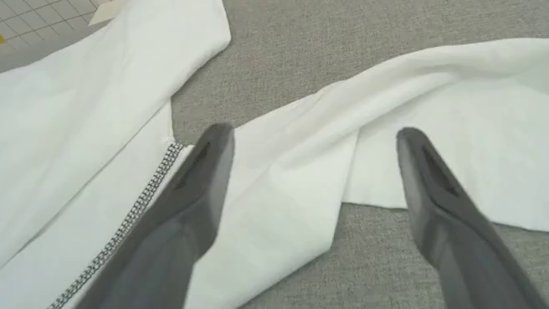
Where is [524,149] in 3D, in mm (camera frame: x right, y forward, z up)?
(107, 171, 2)

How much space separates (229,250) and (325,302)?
0.147 feet

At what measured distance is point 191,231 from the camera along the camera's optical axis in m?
0.084

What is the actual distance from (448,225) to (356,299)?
0.089 metres

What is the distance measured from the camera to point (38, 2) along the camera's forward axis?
0.956 m

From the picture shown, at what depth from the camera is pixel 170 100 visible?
268mm

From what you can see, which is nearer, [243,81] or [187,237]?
[187,237]

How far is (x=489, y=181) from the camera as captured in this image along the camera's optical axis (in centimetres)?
16.9

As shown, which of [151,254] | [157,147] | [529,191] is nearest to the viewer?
[151,254]

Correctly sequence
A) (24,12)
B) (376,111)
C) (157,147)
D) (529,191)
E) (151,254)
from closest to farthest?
(151,254), (529,191), (376,111), (157,147), (24,12)

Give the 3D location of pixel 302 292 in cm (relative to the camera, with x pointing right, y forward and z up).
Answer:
(1.2, 17.3, -5.5)

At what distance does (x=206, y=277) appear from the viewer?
0.596ft

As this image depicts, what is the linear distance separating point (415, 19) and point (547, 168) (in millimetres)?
116

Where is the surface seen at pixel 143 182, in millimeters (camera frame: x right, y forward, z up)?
(-70, 232, -14)

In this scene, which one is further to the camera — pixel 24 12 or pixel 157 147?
pixel 24 12

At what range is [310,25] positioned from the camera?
26.7 centimetres

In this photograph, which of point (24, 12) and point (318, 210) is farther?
point (24, 12)

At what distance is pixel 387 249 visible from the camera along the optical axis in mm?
171

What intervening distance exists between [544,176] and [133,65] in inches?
9.54

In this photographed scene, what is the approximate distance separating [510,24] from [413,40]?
52 mm

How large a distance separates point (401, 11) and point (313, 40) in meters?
0.058

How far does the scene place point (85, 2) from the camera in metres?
0.947

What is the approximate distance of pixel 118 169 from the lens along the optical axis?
24.4cm
